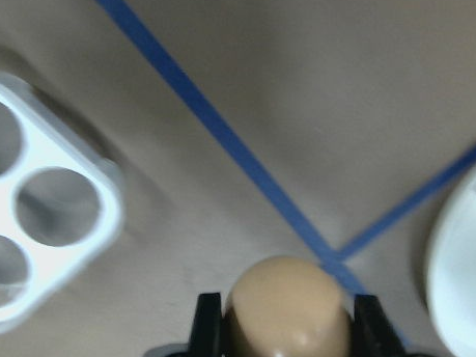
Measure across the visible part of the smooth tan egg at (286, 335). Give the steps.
Physical size: about 3.5 cm
Edge pixels: (228, 337), (350, 333)
Apparent size = sqrt((350 - 228)^2 + (337 - 333)^2) = 122 px
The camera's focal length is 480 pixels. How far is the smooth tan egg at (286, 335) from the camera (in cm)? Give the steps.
Depth = focal length * physical size / apparent size = 480 * 3.5 / 122 = 13.8 cm
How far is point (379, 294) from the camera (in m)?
0.301
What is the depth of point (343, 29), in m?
0.244
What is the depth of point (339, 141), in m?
0.263
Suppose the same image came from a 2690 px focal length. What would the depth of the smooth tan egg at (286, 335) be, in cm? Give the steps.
Depth = focal length * physical size / apparent size = 2690 * 3.5 / 122 = 77.2 cm
